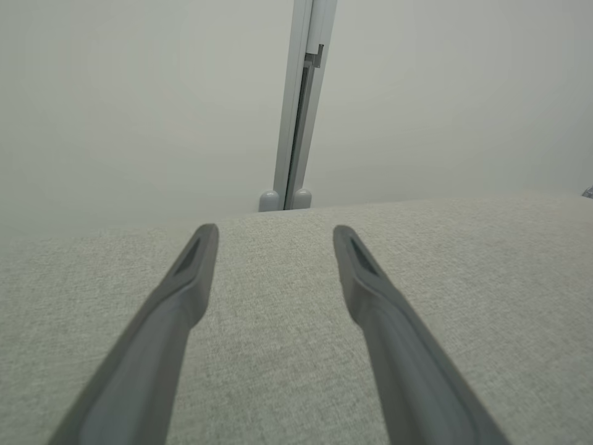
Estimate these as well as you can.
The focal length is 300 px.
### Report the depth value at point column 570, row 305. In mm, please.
About 217 mm.

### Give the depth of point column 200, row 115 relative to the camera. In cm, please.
46.4 cm, roughly.

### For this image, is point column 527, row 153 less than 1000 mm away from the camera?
Yep

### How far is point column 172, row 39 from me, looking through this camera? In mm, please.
397 mm, roughly.

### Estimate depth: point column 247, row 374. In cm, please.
Depth: 14.3 cm.

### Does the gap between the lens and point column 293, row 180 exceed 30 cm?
Yep

